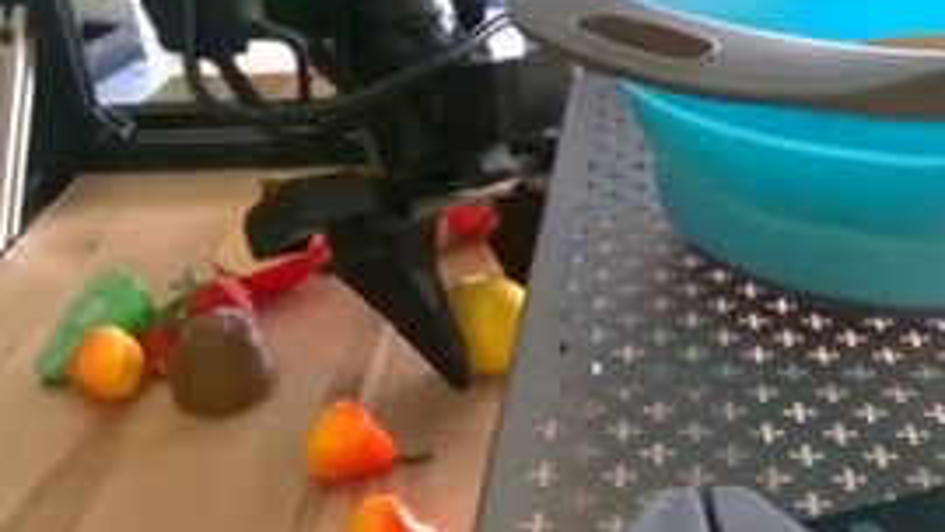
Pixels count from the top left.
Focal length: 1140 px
(1) If this photo were rotated 90 degrees clockwise, would the brown fruit at pixel (225, 369) end up nearer the bottom or top?
Solution: Top
(2) If I drag the yellow fruit at pixel (491, 299) straight toward the brown fruit at pixel (225, 369), which way does it move in the image, right or left?
Solution: Left
